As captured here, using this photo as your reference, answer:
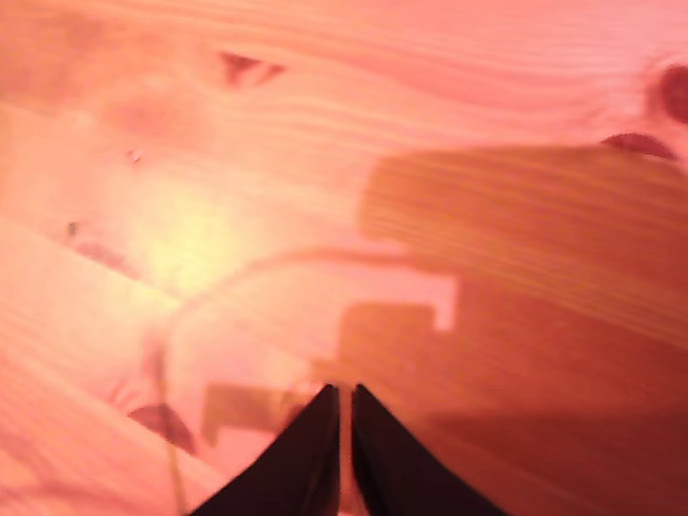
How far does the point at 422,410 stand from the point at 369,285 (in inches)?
1.63

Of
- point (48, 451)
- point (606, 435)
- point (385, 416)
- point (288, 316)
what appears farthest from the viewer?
point (48, 451)

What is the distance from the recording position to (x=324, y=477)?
9.9cm

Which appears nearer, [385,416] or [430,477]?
[430,477]

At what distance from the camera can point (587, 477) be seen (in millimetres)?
170

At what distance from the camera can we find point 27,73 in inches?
11.20

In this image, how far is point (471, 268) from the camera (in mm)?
190

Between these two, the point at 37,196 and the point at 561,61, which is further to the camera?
the point at 37,196

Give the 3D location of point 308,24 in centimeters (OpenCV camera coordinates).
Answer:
(-1.2, -8.1, 22.6)

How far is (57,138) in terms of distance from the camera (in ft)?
0.893

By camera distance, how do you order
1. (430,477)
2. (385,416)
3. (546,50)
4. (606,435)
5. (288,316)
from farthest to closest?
1. (288,316)
2. (546,50)
3. (606,435)
4. (385,416)
5. (430,477)

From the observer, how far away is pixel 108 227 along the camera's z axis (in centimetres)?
25.4

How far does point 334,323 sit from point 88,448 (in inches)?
4.46

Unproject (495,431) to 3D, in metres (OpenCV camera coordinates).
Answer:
(0.043, 0.049, 0.181)

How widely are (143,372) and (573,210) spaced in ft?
0.521

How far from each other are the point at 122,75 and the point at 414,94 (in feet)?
0.413

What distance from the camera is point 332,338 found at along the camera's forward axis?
20.6 cm

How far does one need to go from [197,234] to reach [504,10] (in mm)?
127

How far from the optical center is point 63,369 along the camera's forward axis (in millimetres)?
255

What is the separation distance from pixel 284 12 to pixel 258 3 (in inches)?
0.49

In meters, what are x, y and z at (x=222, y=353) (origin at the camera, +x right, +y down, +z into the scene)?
(-0.042, 0.033, 0.224)

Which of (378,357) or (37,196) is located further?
(37,196)

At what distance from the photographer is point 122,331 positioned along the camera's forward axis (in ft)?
0.801
